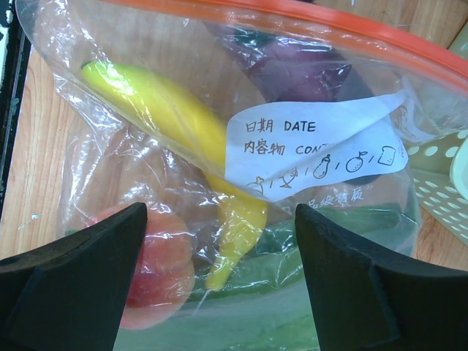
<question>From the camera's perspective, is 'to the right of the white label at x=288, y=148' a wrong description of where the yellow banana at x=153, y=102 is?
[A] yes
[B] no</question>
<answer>[A]</answer>
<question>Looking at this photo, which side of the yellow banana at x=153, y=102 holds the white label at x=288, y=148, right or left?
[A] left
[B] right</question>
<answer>[B]</answer>
